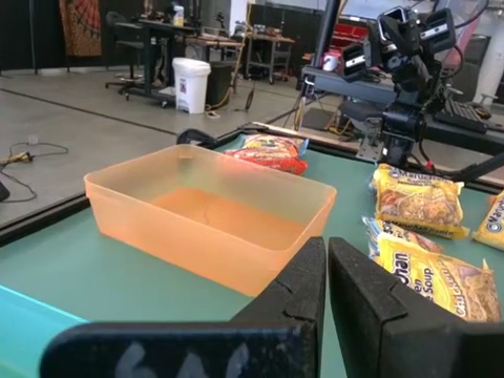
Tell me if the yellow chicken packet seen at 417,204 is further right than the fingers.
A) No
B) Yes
B
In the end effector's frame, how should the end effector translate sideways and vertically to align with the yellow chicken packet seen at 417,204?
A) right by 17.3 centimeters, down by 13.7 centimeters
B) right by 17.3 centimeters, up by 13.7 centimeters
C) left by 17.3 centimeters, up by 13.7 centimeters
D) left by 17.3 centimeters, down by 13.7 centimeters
A
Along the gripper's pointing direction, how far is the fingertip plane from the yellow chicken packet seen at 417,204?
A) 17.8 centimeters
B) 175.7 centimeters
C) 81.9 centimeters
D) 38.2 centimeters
D
